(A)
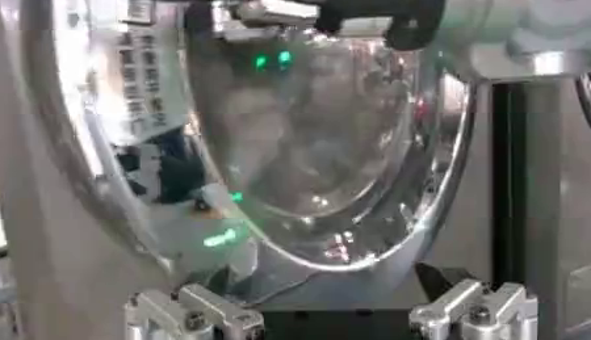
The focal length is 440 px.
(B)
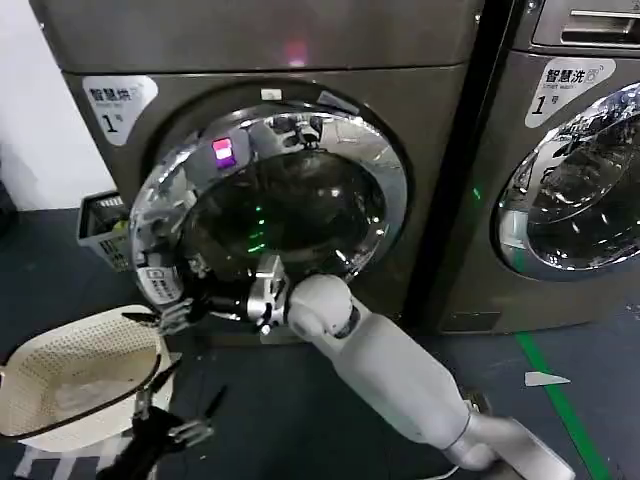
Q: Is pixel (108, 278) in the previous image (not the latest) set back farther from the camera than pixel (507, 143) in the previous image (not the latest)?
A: No.
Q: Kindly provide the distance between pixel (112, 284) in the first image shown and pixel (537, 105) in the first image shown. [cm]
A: 62.4
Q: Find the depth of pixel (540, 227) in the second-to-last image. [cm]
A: 66.5
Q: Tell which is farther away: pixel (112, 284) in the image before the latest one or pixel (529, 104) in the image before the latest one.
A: pixel (529, 104) in the image before the latest one
